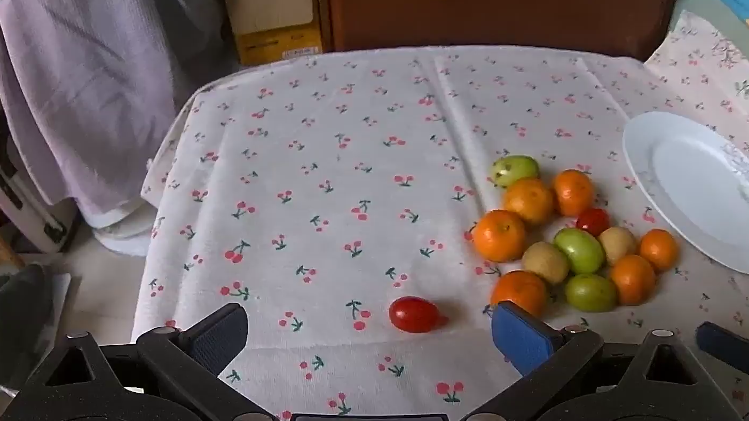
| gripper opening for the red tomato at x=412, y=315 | 0.03 m |
